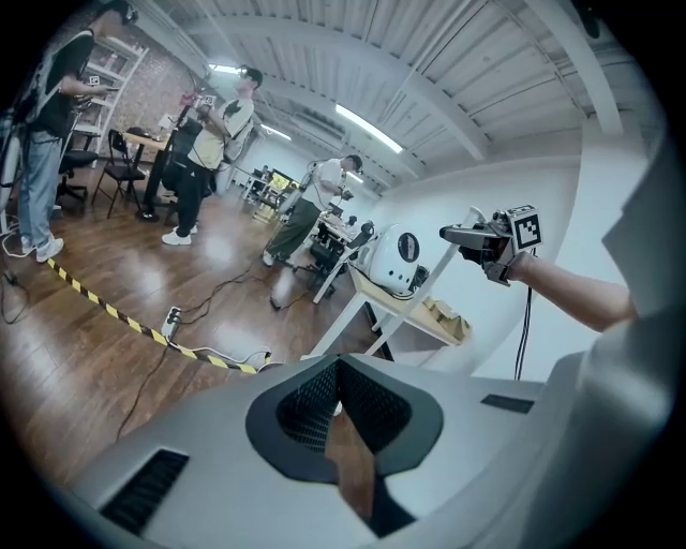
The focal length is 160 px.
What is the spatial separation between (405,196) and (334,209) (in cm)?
227.1

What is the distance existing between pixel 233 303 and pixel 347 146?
4952 mm

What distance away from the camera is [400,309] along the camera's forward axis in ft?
2.849

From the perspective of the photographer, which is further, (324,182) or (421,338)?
(324,182)

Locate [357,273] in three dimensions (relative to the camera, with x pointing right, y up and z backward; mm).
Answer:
(114, -28, -965)

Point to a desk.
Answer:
(423, 312)

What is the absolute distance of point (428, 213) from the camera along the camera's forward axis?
2.349m

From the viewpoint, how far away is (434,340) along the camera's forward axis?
124.9 cm

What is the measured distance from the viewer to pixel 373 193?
488.3 centimetres

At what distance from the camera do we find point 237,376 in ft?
2.284

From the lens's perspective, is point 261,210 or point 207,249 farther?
point 261,210

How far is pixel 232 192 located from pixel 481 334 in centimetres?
610.1

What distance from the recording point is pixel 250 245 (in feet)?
6.937

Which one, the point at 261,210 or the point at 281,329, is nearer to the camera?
the point at 281,329

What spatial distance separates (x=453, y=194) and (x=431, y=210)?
0.436m

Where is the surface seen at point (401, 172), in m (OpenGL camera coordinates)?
(1.722, 2.669, -3.872)

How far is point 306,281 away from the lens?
2.196 metres

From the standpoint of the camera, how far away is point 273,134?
4.111 metres
